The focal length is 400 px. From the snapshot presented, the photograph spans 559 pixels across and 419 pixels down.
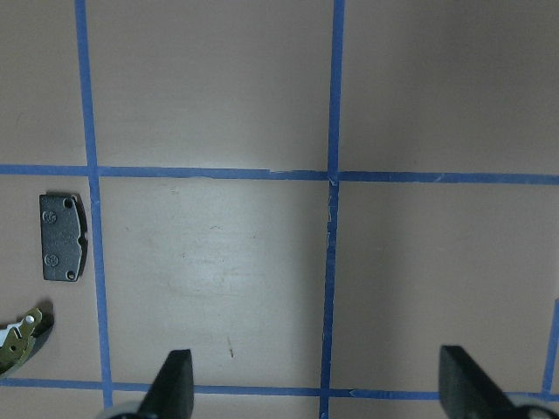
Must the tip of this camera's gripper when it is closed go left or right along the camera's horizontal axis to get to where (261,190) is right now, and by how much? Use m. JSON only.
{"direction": "left", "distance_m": 0.033}

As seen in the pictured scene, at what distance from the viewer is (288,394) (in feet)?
1.456

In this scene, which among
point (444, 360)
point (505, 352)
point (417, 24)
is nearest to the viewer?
point (444, 360)

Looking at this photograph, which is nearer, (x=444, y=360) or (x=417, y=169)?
(x=444, y=360)

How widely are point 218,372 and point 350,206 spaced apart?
0.230 m

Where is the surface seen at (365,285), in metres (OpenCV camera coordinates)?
(0.087, 0.077, 0.420)

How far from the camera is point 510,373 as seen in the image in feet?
1.428

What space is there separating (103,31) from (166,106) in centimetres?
8.8

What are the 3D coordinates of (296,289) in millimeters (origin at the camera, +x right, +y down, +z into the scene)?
(15, 82, 422)

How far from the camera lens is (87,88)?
38.9 cm

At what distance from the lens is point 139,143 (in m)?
0.397

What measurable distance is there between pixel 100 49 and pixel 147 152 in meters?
0.104

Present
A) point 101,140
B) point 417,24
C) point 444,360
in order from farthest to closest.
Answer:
point 101,140 > point 417,24 > point 444,360

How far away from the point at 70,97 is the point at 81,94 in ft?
0.038

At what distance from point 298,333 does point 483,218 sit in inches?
8.77

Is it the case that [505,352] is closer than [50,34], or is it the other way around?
[50,34]

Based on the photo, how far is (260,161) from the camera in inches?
15.67

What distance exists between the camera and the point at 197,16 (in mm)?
374

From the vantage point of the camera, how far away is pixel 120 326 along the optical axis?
43.4 cm

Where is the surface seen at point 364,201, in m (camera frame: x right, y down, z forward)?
(0.082, -0.010, 0.403)

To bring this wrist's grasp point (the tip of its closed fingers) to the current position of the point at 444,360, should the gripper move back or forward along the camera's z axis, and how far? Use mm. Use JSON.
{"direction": "back", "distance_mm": 20}

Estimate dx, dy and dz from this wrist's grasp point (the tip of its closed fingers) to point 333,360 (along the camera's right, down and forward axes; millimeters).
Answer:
(43, 104, 276)

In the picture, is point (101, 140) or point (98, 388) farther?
point (98, 388)

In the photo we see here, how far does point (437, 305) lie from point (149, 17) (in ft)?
1.314

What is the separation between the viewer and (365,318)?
427mm

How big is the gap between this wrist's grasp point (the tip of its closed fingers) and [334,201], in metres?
0.256

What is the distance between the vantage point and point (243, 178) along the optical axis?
0.401 m
